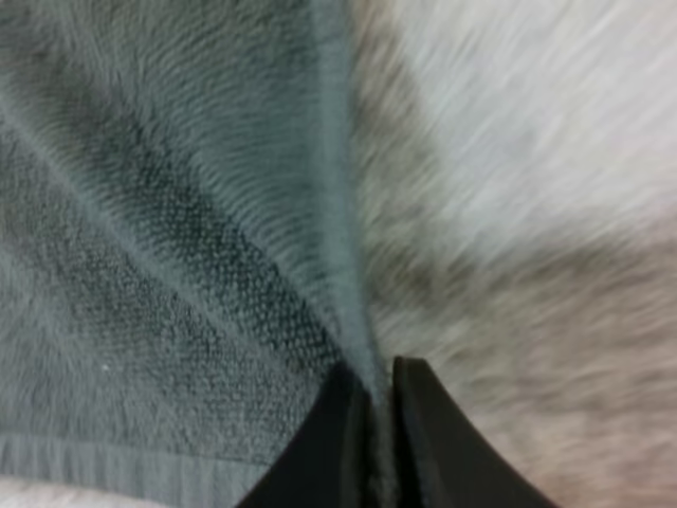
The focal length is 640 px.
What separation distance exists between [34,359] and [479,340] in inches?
4.91

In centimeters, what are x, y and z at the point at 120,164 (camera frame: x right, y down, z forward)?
(-5.3, -2.3, 15.1)

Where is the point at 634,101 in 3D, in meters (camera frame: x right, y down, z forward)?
(0.046, -0.026, 0.104)

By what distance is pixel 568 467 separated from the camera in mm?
119

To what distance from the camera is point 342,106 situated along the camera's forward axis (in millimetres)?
122

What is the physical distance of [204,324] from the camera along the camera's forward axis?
0.490 feet

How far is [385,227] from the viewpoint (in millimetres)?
131

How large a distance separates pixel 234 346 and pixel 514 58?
0.084 m

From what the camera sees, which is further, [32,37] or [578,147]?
[32,37]

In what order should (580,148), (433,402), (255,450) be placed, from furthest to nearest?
(255,450), (580,148), (433,402)

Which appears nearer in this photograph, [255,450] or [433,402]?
[433,402]

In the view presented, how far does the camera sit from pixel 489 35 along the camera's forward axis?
0.114 meters

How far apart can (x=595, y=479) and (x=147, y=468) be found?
10.7 centimetres

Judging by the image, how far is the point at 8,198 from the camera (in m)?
0.170

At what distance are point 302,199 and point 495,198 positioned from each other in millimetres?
39

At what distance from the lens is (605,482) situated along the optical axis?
0.380 ft

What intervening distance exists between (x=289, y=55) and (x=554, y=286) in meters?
0.067

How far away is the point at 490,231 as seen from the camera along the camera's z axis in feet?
0.392

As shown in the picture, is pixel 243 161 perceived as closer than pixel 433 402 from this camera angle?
No

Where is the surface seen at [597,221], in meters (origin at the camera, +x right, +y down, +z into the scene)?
(0.042, -0.007, 0.110)

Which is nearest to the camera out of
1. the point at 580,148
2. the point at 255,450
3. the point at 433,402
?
the point at 433,402

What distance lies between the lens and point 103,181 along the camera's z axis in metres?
0.154
